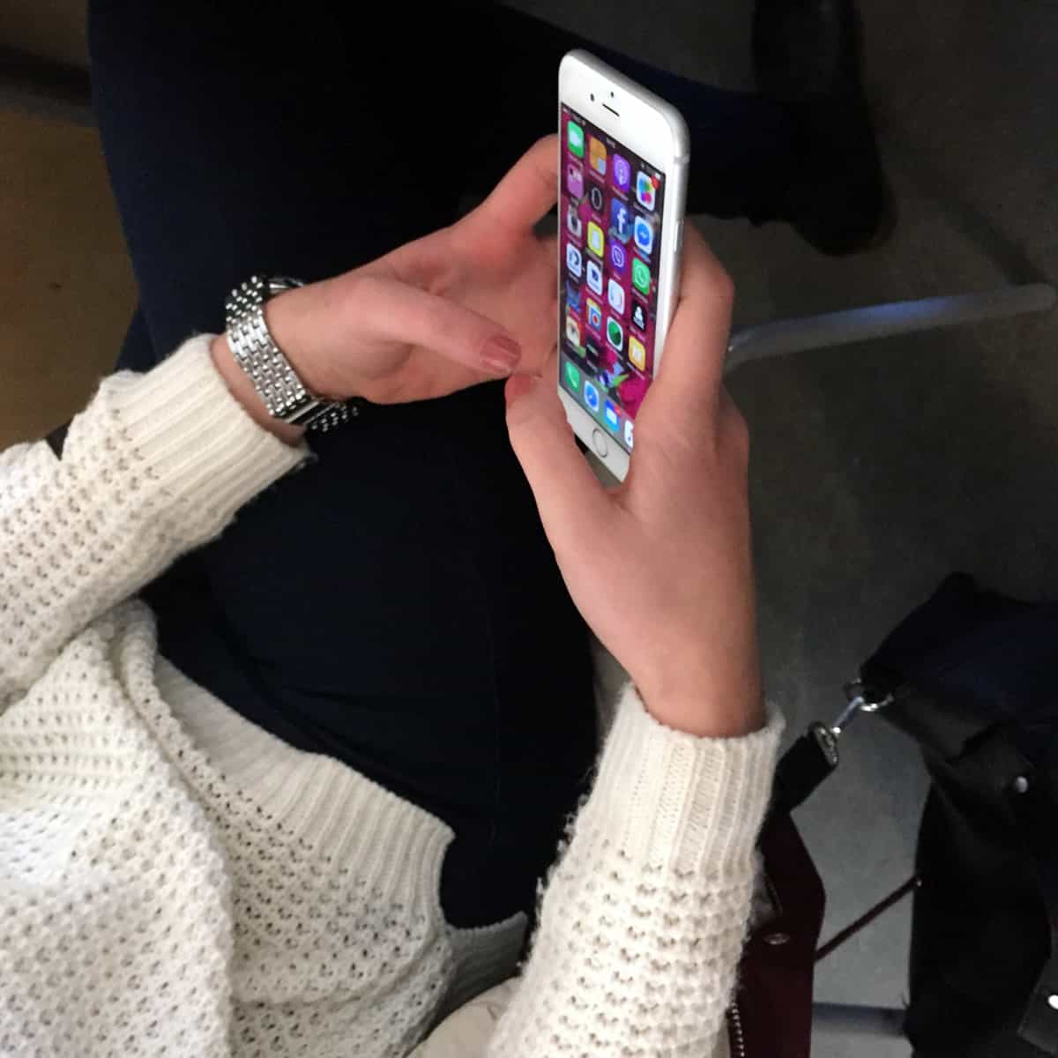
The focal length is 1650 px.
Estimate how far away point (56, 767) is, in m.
0.610
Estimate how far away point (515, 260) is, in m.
0.595
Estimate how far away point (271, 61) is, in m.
0.658
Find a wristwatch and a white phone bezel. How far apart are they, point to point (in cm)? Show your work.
Wristwatch: at (274, 361), depth ≈ 61.0 cm
White phone bezel: at (666, 158), depth ≈ 50.1 cm
Offset across the image ≈ 14.6 cm
Depth offset = 61.0 - 50.1 = 10.9 cm
Straight-line distance = √(offset across the image² + depth offset²) = √(14.6² + 10.9²) = 18.2 cm
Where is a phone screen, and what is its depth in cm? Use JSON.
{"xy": [607, 273], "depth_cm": 55.7}
